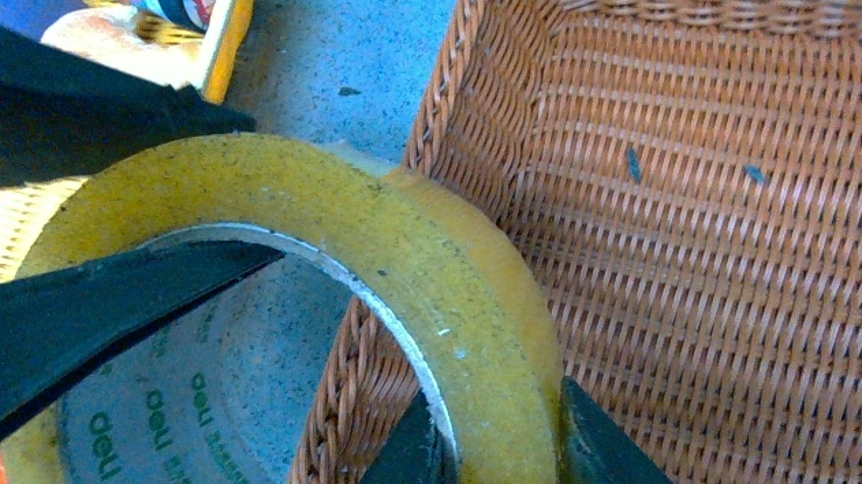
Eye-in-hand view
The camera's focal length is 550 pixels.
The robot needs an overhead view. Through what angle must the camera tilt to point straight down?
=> 22 degrees
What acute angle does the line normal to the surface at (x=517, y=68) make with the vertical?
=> 62 degrees
